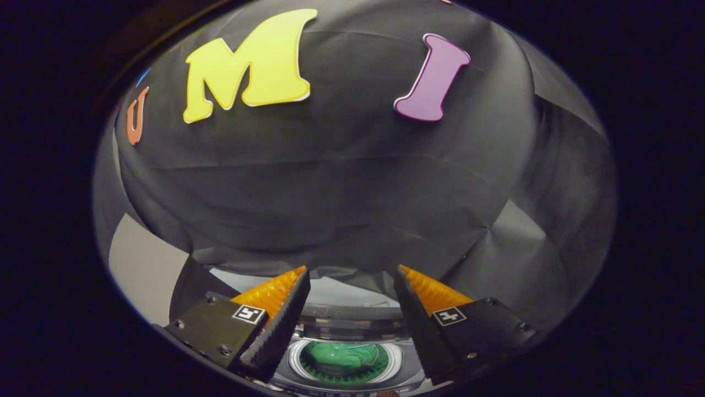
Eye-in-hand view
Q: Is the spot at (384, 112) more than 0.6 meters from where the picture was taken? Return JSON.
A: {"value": false}
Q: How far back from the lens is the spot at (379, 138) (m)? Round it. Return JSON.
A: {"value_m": 0.38}
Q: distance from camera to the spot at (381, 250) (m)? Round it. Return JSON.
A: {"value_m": 0.71}
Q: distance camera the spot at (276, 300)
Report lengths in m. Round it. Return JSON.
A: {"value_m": 0.09}
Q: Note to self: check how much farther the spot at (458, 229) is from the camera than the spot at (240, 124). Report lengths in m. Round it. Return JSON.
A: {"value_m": 0.22}
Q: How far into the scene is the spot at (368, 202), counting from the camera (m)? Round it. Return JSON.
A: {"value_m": 0.54}
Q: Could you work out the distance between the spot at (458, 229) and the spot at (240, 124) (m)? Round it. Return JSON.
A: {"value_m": 0.72}
